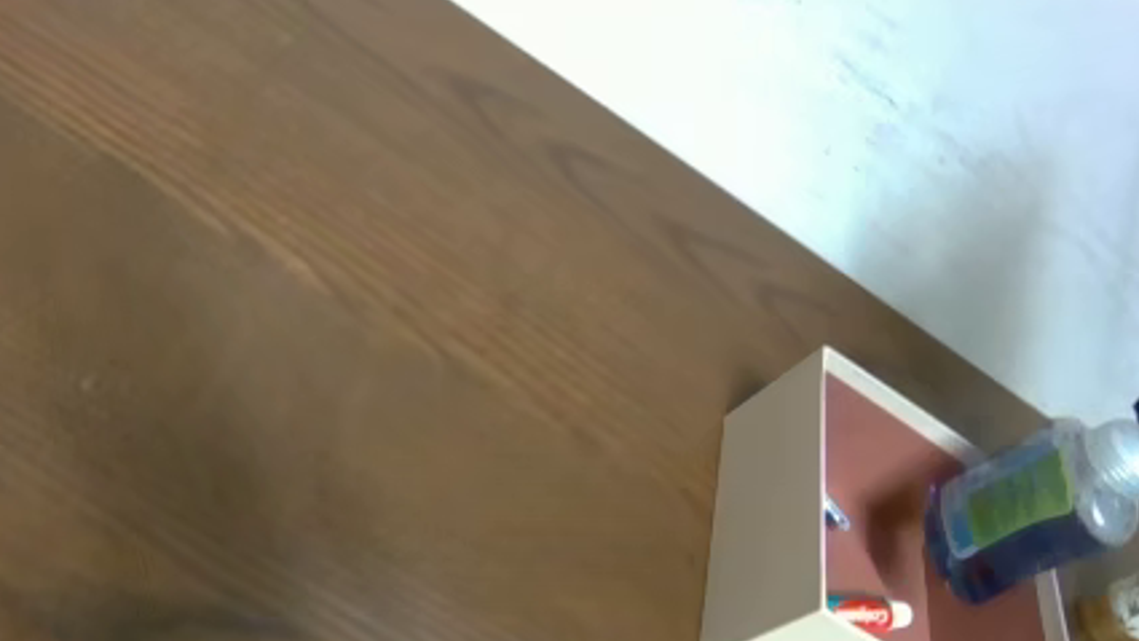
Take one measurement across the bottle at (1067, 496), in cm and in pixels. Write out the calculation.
Real size: about 7.0 cm
Edge pixels: (1034, 436), (1097, 551)
Size in the image = sqrt((1097 - 1034)^2 + (551 - 436)^2) = 131 px
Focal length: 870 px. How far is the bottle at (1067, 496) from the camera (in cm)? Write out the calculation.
Distance = focal length * real size / size in the image = 870 * 7.0 / 131 = 46.5 cm
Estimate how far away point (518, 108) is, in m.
0.660
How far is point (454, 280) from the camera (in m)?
0.534
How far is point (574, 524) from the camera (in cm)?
48.4
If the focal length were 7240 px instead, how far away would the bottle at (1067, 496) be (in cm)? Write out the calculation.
Distance = focal length * real size / size in the image = 7240 * 7.0 / 131 = 386.9 cm
